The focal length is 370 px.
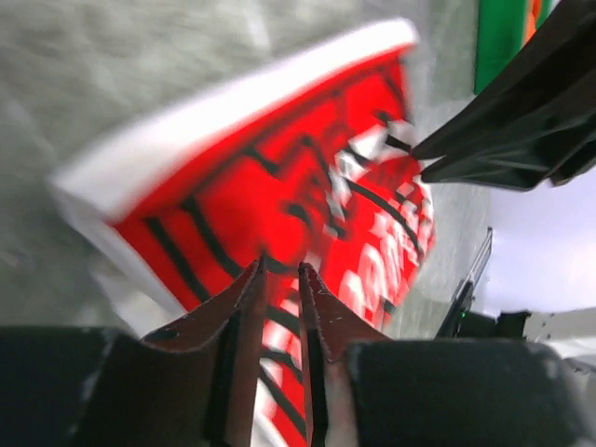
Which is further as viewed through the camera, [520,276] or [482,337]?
[520,276]

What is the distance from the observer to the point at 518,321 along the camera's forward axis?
602 mm

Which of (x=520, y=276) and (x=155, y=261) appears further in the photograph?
(x=520, y=276)

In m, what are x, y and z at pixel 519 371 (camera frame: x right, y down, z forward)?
(0.020, 0.013, 0.032)

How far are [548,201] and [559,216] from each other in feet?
0.133

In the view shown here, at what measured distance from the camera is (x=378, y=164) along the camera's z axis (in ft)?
0.875

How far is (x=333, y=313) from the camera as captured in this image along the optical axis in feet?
0.300

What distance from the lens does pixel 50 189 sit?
0.129 m

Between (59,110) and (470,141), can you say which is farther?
(470,141)

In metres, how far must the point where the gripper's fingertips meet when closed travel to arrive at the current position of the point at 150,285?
0.057

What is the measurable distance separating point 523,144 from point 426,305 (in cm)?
35.9

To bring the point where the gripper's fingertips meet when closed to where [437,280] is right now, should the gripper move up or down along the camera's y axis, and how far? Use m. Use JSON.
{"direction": "down", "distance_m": 0.066}

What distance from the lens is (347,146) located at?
23.8 centimetres

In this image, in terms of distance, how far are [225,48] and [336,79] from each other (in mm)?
73

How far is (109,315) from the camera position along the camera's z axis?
154mm

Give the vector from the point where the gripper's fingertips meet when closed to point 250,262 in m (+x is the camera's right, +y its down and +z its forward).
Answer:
(-0.017, 0.000, 0.029)

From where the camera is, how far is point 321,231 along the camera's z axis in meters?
0.218

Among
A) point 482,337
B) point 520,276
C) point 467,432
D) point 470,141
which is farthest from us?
point 520,276

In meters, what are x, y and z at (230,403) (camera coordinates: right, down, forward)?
(-0.014, 0.038, 0.078)

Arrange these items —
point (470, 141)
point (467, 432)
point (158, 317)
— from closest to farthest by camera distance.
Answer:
point (467, 432), point (158, 317), point (470, 141)

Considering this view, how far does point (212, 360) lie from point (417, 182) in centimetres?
29.0

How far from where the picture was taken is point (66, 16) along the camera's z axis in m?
0.123

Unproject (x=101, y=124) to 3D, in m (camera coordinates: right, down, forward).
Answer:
(-0.075, -0.039, 0.138)

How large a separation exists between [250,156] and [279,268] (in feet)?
0.198

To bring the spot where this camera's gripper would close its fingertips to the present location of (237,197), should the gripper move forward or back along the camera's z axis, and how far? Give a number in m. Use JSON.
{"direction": "forward", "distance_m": 0.022}

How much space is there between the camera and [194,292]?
16.1 cm

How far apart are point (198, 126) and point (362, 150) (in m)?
0.130
